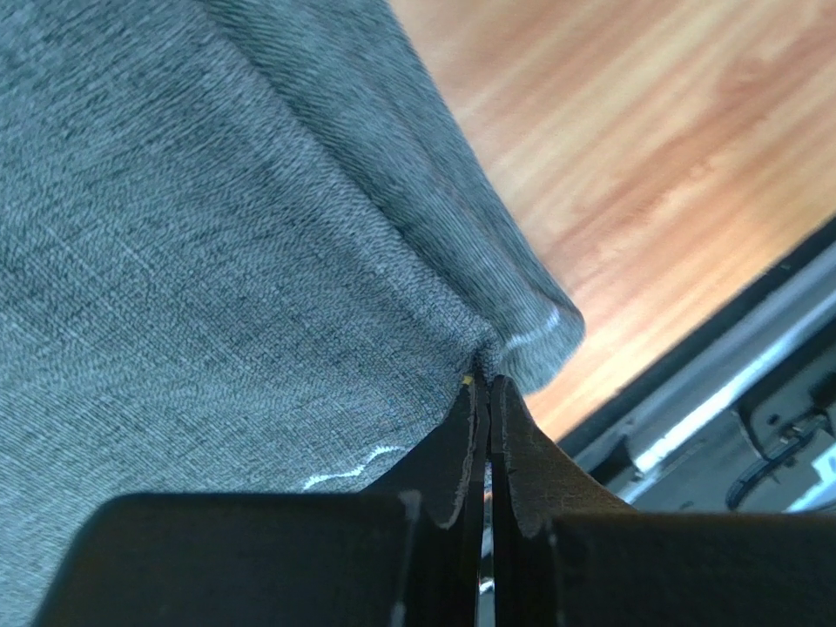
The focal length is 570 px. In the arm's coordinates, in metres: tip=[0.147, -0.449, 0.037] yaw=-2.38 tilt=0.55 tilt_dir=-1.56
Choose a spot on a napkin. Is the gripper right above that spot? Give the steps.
Napkin: pixel (164, 235)
Where the gripper would land: (466, 357)
Gap right in the image ≈ -0.070 m
Gap up in the image ≈ 0.043 m
Image right, in the arm's axes = (cos(yaw), sin(yaw)) = (cos(-2.38), sin(-2.38)) = (-0.724, -0.690)
Image up, in the arm's axes = (-sin(yaw), cos(yaw)) = (0.690, -0.724)
Move = gap right · image right + gap up · image up = -0.070 · (-0.724, -0.690) + 0.043 · (0.690, -0.724) = (0.080, 0.017) m
New position = tip + move = (0.147, -0.449) + (0.080, 0.017) = (0.227, -0.432) m
Length of the move = √(0.080² + 0.017²) = 0.082 m
Lined up (within 0.02 m)? 0.082 ≥ 0.02, so no
